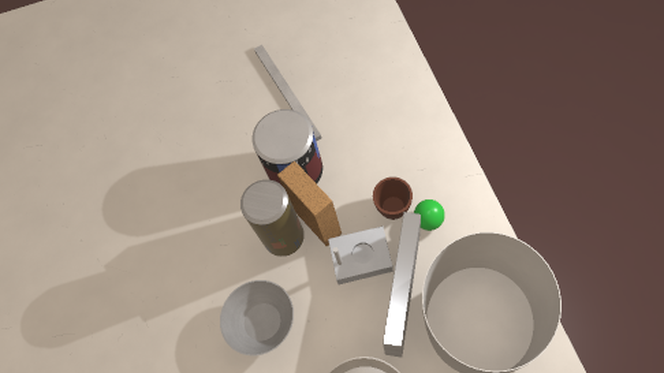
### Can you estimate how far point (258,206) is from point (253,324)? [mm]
168

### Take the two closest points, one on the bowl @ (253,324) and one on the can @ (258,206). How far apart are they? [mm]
38

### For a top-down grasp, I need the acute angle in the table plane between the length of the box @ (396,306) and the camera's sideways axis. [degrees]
79

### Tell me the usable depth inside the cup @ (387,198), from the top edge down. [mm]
43

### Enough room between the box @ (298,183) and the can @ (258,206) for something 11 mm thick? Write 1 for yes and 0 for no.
0

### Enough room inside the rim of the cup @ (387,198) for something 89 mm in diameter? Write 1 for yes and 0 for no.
0

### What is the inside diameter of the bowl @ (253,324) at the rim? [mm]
84

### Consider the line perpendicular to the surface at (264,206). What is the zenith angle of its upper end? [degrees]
0

